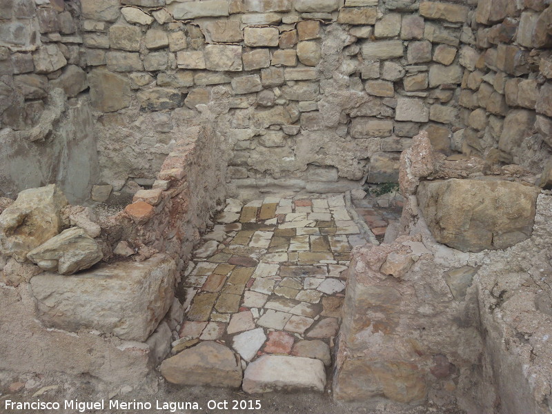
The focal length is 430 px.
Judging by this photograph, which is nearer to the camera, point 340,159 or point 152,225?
point 152,225

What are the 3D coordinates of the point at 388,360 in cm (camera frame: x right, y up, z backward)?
(66, -90, -250)

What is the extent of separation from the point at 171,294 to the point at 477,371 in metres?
1.98

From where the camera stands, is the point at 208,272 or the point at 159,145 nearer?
the point at 208,272

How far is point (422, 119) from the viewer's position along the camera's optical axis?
5199 millimetres

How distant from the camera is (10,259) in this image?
2598 mm

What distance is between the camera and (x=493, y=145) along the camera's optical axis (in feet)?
13.3

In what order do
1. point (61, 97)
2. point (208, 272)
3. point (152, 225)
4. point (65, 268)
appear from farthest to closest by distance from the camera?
point (61, 97), point (208, 272), point (152, 225), point (65, 268)

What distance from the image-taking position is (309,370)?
2.68 meters

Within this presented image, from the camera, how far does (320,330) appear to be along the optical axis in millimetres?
3031

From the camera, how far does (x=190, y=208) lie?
405 centimetres

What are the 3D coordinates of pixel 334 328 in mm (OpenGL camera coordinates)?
(414, -865, -3037)

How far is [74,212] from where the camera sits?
2.69 meters

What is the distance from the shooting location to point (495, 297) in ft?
7.41

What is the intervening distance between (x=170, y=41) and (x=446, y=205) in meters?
4.04

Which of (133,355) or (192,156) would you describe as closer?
(133,355)

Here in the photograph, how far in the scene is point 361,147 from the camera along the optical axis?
17.7 ft

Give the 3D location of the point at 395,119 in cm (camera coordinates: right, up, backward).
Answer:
(147, 108, -524)

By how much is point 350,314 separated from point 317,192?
10.5 feet

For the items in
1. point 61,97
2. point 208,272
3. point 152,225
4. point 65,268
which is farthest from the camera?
point 61,97

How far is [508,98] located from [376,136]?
186 cm

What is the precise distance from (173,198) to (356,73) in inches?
111

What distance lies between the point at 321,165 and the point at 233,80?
5.04 ft
